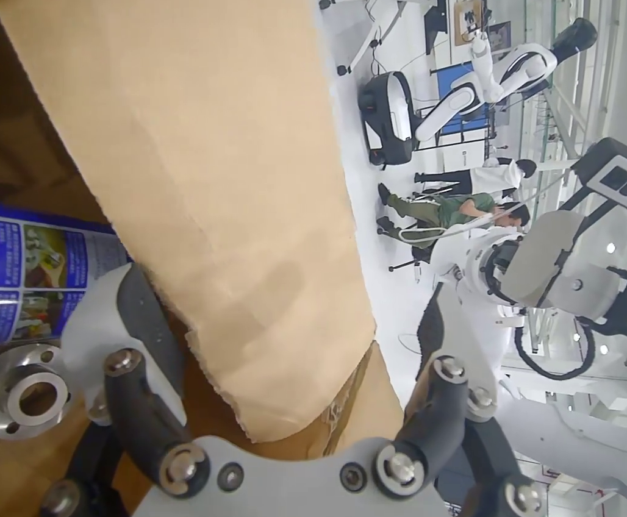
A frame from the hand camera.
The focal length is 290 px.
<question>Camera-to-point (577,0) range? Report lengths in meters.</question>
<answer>Approximately 4.13 m</answer>
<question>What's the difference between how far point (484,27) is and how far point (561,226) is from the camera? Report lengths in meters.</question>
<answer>Approximately 1.72 m</answer>
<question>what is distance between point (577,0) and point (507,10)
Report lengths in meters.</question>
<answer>Approximately 1.03 m</answer>
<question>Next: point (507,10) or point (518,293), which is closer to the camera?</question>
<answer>Point (518,293)</answer>
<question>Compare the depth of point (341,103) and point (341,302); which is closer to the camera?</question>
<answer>Point (341,302)</answer>
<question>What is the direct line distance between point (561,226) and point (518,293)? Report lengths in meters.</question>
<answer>Approximately 0.04 m</answer>
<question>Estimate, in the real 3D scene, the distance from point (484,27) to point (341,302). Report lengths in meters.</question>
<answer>Approximately 2.54 m</answer>
